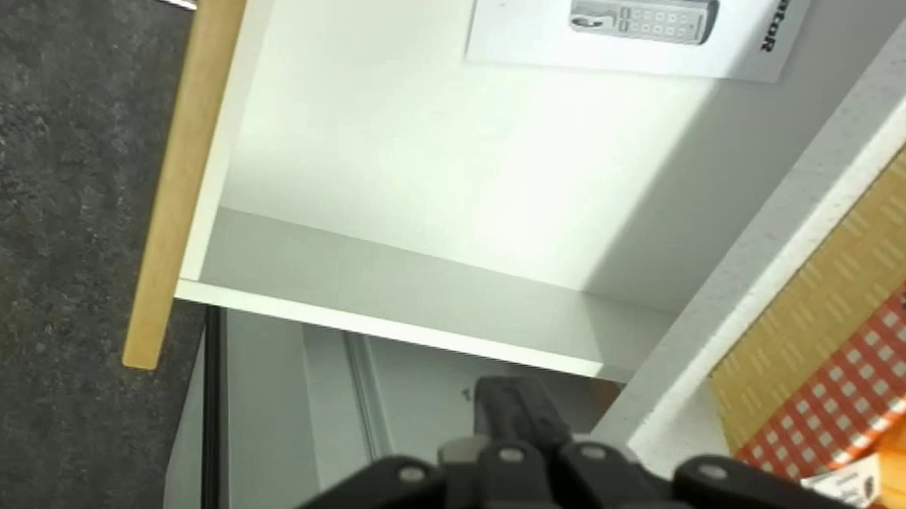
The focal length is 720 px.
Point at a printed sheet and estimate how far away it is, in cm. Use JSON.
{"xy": [546, 48], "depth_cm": 43.3}
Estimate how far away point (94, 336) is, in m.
1.420
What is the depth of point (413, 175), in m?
0.478
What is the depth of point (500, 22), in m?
0.419
